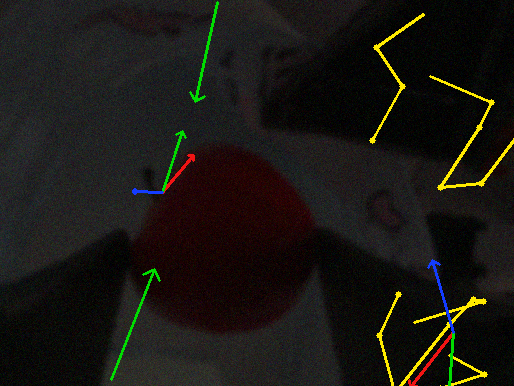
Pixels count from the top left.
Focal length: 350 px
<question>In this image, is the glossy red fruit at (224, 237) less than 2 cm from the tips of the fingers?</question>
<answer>Nope</answer>
